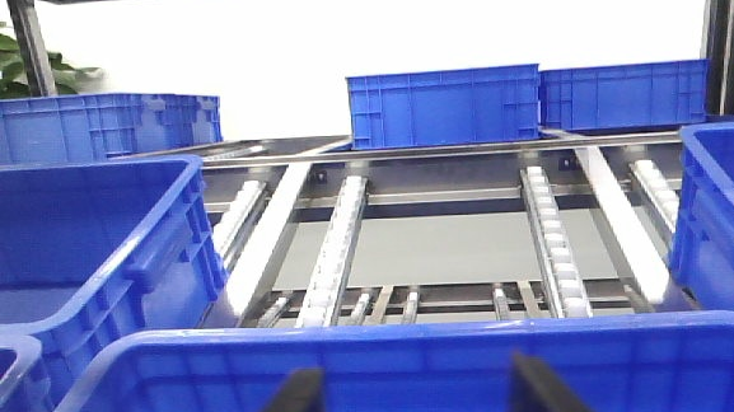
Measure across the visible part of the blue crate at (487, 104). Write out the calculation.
Actual size: about 38.8 cm
Opposite edges: (351, 114), (536, 101)
Size in pixels = sqrt((536 - 351)^2 + (114 - 101)^2) = 185 px
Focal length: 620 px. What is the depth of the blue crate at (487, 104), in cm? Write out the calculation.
Depth = focal length * actual size / size in pixels = 620 * 38.8 / 185 = 130.0 cm
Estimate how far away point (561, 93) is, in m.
1.531
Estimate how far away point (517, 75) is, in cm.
127.9
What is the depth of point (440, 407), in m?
0.426
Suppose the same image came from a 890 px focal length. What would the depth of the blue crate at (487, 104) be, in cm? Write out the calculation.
Depth = focal length * actual size / size in pixels = 890 * 38.8 / 185 = 186.7 cm
